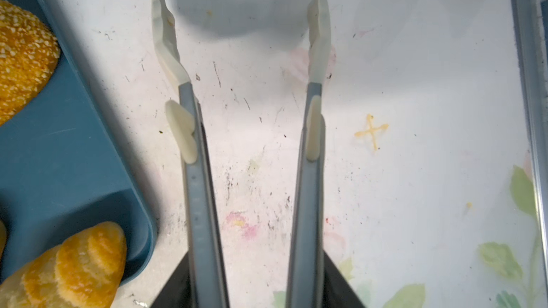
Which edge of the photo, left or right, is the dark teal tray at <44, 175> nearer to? left
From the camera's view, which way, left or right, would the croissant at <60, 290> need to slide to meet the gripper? right
